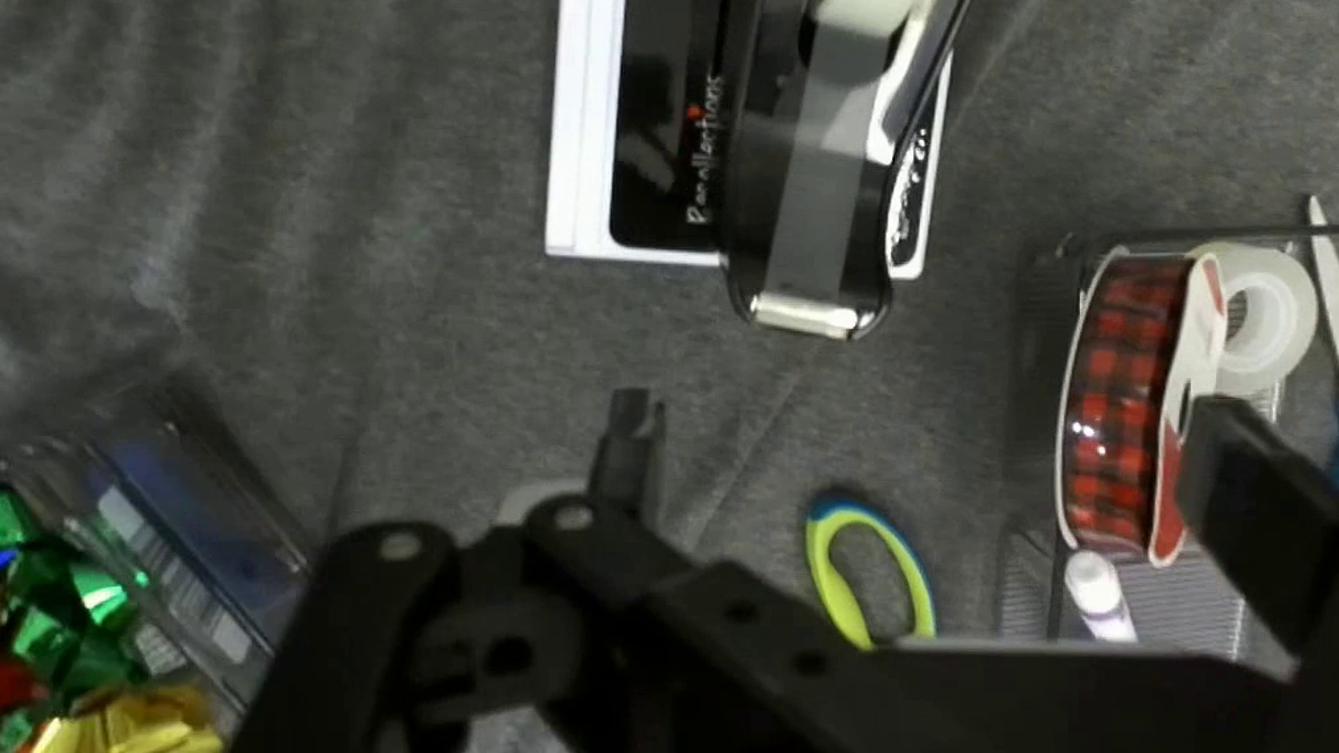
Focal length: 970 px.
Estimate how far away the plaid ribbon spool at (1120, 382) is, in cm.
30.0
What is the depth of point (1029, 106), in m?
0.338
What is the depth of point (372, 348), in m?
0.310
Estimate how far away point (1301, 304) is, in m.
0.352
